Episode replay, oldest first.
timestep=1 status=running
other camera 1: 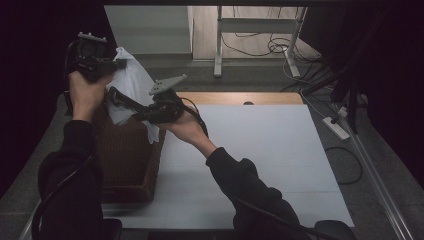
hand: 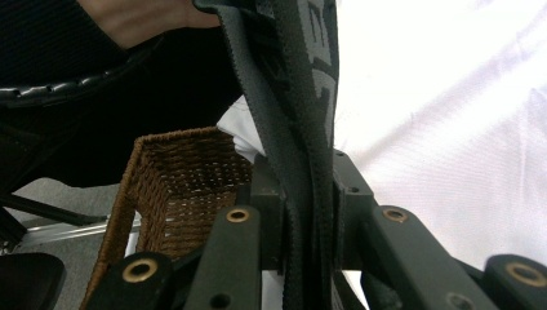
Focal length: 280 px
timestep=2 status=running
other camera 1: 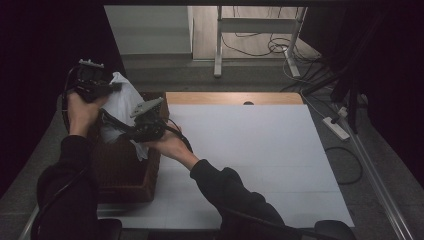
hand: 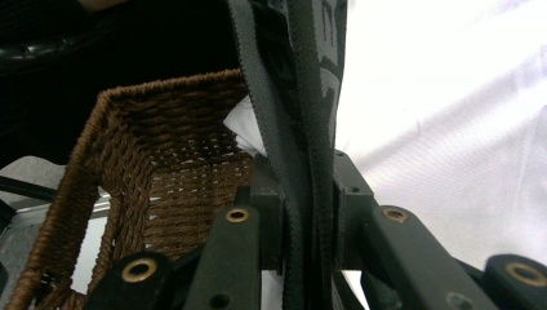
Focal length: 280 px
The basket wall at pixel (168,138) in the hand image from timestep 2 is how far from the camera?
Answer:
about 30.4 cm
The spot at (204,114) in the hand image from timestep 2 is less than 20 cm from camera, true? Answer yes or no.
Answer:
no
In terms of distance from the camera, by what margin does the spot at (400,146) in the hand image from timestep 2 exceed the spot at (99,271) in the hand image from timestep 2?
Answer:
about 3.1 cm
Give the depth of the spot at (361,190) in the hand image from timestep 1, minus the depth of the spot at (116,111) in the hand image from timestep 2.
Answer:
-18.7 cm
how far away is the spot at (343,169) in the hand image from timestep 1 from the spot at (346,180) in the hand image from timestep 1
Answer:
about 0.7 cm
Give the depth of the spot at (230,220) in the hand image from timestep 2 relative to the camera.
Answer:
about 7.0 cm
